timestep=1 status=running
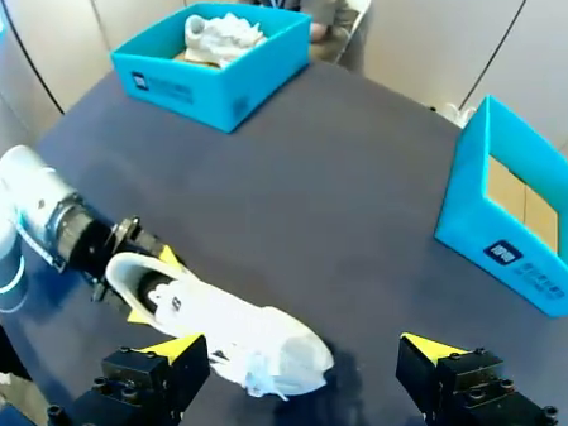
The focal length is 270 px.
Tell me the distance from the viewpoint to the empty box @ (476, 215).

298 millimetres

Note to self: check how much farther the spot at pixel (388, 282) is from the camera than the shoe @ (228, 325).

105 millimetres

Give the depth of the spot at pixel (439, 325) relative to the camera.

329 millimetres

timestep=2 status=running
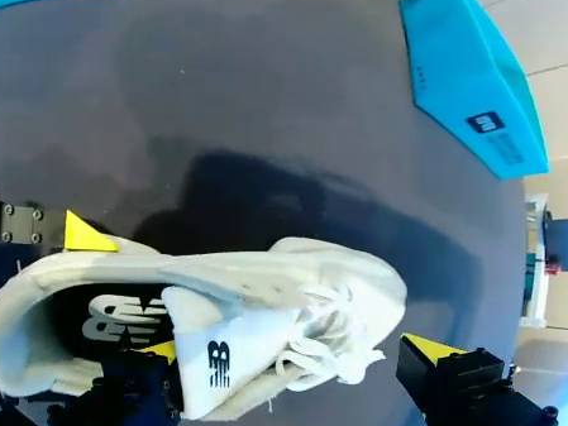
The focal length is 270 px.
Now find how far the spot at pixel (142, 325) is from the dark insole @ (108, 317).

23 millimetres

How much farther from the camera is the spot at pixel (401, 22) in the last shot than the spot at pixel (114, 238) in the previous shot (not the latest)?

67 millimetres

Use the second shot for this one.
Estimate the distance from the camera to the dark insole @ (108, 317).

124 millimetres

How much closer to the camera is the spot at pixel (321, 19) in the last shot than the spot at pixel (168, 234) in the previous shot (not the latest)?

119 millimetres

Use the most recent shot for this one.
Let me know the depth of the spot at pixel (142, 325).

135 millimetres

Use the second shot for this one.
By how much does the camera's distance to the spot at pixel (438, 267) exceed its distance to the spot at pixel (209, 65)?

111 millimetres

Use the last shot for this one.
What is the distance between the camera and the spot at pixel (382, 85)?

306 millimetres

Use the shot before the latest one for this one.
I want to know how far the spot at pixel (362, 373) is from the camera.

303 millimetres

